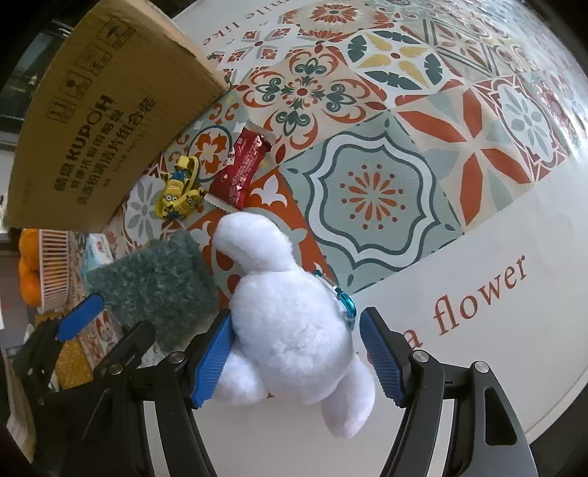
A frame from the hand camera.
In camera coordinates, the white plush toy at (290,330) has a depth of 0.084 m.
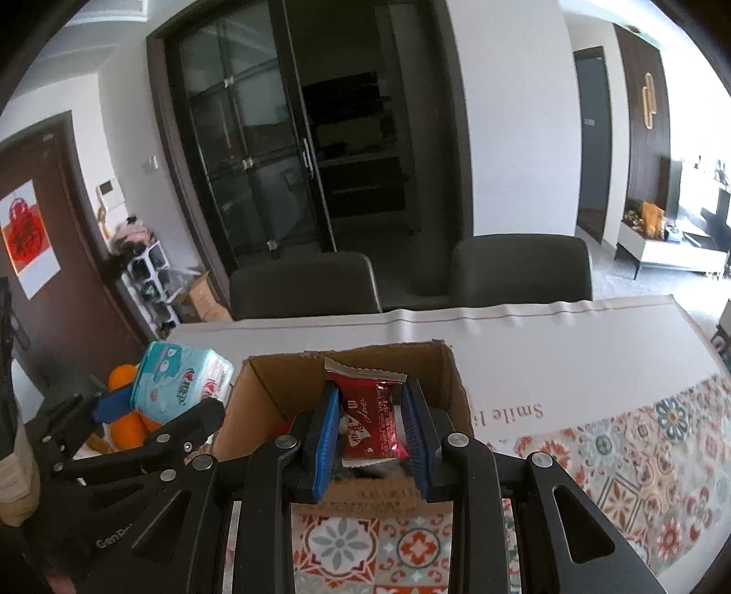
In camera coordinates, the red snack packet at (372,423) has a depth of 0.111 m.
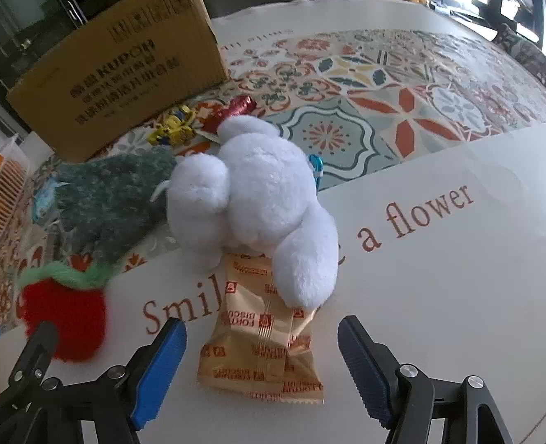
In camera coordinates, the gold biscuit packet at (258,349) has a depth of 0.107 m.
